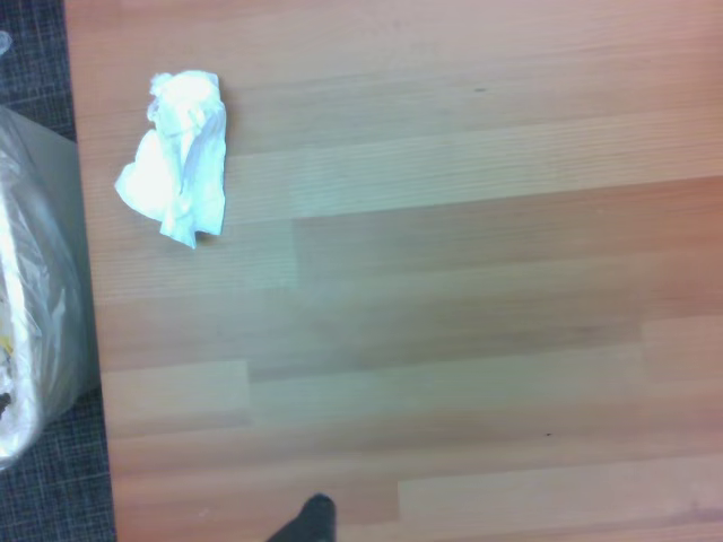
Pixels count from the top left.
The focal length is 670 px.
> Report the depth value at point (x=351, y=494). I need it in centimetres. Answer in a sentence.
Point (x=351, y=494) is at a depth of 43.7 centimetres.
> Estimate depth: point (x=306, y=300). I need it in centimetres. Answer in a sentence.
Point (x=306, y=300) is at a depth of 43.6 centimetres.
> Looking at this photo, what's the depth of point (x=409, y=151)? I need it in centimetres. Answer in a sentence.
The camera's distance to point (x=409, y=151) comes out to 43.5 centimetres.
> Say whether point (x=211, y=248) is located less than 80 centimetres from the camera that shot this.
Yes.
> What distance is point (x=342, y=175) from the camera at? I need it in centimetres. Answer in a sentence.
The depth of point (x=342, y=175) is 43.6 centimetres.
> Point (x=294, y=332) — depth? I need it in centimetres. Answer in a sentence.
From the viewpoint of this photo, point (x=294, y=332) is 43.7 centimetres away.
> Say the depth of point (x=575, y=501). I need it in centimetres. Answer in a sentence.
Point (x=575, y=501) sits 43.6 centimetres from the camera.
